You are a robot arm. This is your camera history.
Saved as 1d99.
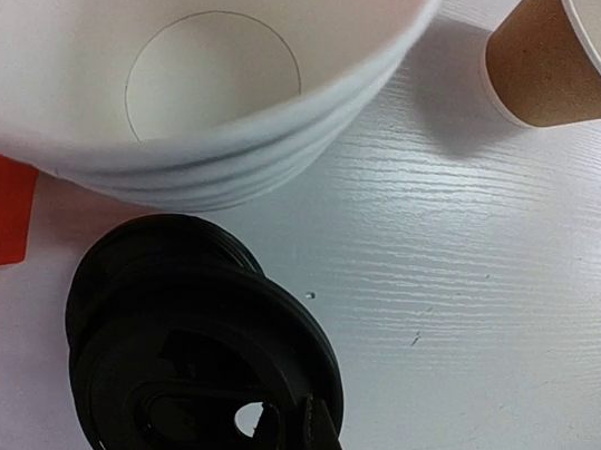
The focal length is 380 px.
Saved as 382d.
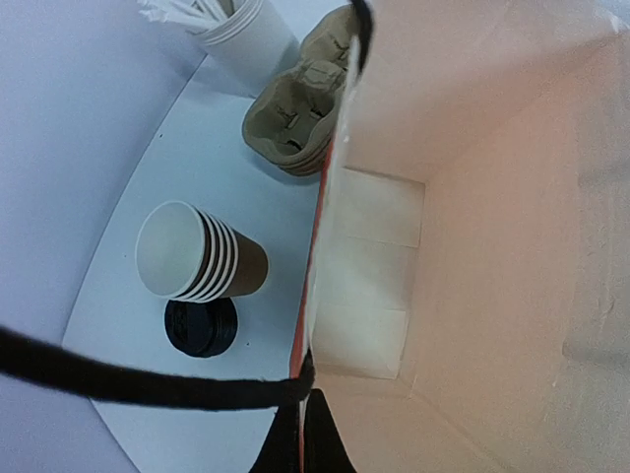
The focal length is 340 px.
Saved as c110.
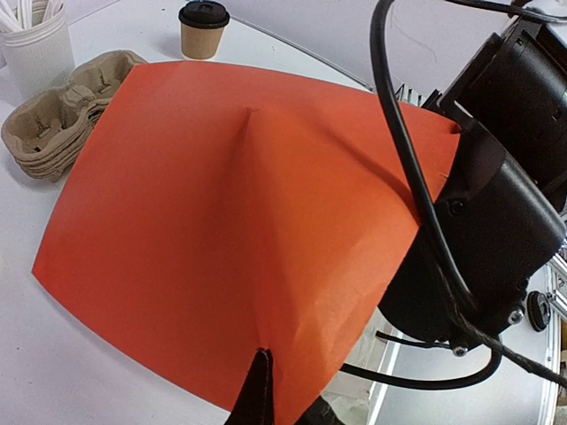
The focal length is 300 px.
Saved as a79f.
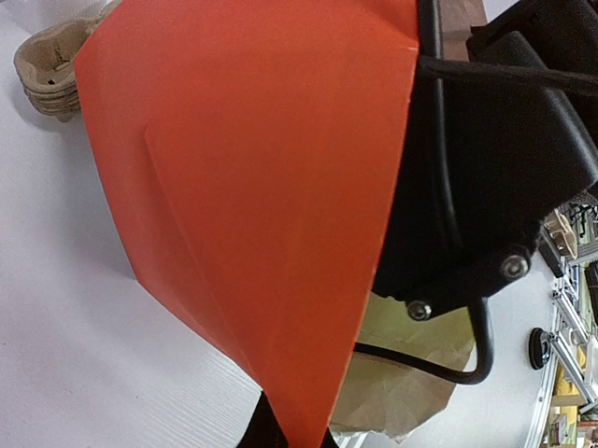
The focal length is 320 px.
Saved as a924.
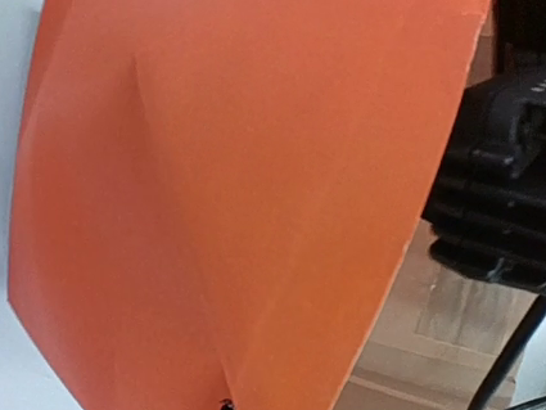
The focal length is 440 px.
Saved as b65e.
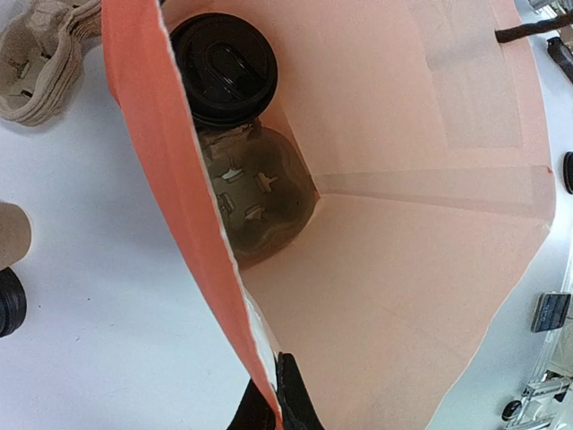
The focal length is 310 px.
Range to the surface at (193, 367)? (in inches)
Estimated at 12.2 inches.
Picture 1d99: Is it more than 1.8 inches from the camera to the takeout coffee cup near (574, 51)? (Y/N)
Y
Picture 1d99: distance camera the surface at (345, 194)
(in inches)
7.3 inches, roughly.
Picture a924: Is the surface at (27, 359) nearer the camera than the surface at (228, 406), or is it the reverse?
The surface at (228, 406) is closer.
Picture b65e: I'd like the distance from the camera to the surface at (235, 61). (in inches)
About 7.6 inches.
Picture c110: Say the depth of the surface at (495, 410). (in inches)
Somewhere near 12.7 inches.
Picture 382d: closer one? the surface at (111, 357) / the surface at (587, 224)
The surface at (587, 224) sits closer.
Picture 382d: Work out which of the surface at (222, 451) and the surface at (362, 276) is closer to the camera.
It's the surface at (362, 276).
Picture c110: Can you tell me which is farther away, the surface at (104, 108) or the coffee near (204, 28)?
The coffee near (204, 28) is further.
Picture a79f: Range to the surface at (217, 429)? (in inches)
The camera is 9.9 inches from the surface at (217, 429).
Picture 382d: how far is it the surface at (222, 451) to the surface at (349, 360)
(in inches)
It's about 9.1 inches.
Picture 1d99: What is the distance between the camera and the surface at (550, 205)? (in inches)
Somewhere near 7.8 inches.
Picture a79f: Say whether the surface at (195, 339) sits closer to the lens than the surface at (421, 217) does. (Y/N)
N
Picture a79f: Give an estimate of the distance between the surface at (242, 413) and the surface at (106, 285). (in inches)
Looks like 7.1 inches.
